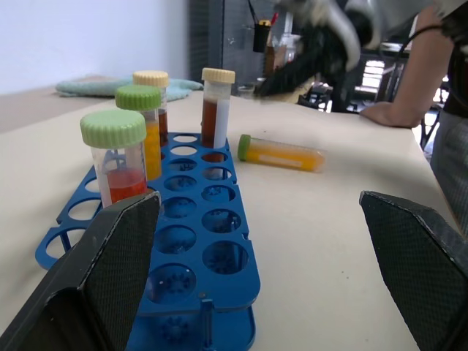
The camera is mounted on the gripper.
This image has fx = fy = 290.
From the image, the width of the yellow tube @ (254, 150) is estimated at 3.2 cm.
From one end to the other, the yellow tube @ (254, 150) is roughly 11.1 cm.
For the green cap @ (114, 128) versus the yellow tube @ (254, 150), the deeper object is the yellow tube.
